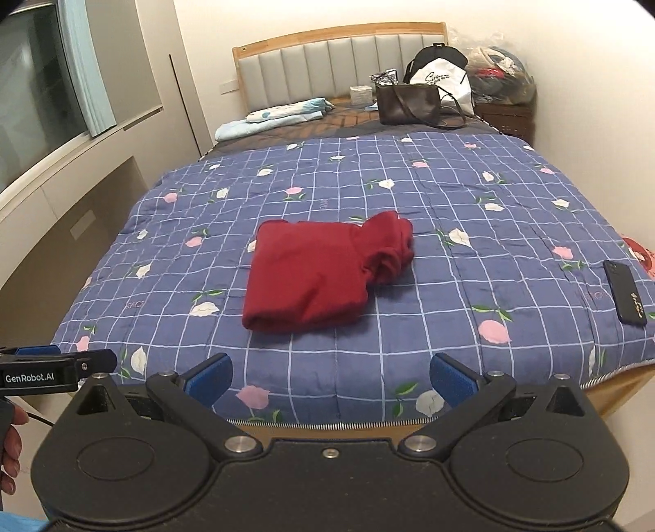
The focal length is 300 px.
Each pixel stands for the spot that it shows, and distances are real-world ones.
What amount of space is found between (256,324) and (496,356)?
0.366m

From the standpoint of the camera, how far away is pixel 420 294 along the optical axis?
0.498 meters

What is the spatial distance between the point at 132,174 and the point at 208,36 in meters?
1.334

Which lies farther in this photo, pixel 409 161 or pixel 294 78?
pixel 294 78

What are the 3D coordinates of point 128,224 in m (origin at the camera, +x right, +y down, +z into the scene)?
(-0.714, -0.203, 0.887)

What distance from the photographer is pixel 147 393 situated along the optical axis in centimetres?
7.6

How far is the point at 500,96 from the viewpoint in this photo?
5.250 feet

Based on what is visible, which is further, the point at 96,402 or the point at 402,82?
the point at 402,82

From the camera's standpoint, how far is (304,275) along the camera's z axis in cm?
48.9

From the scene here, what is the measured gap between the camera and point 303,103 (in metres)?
1.535

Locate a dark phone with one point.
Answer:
(624, 293)

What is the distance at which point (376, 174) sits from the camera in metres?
0.848

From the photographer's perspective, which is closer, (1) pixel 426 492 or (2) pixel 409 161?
(1) pixel 426 492

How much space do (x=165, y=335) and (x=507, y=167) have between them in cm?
101.4

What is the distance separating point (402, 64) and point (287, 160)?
1.383 m

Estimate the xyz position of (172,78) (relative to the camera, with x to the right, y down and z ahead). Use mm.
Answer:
(-1187, -1515, 1678)

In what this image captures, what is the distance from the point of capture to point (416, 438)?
0.058 metres

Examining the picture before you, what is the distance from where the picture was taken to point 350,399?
1.361 ft
